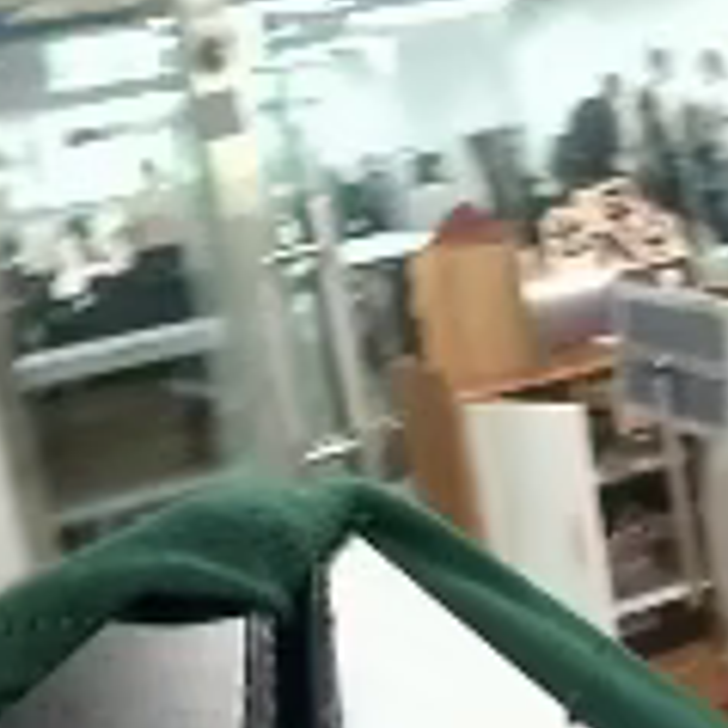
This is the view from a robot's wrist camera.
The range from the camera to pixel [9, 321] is 261.4 cm.
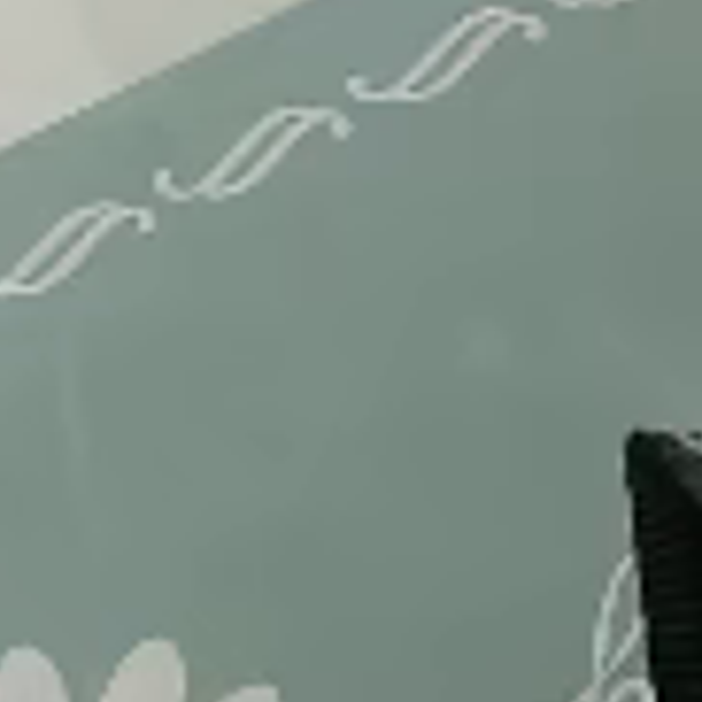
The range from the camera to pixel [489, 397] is 31.5 cm.
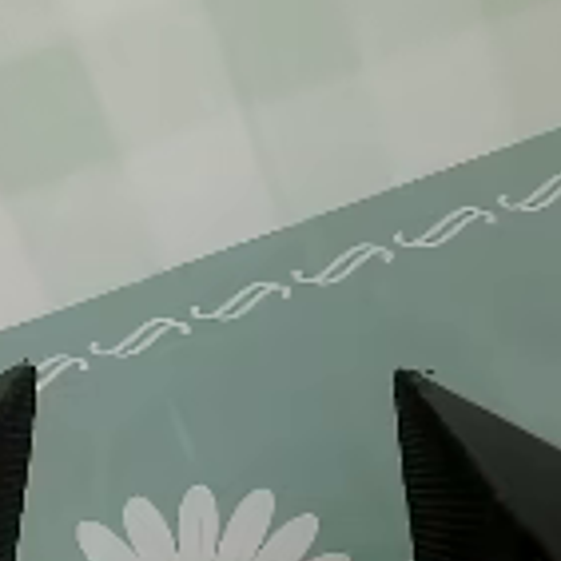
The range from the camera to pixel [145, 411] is 31.9 cm.
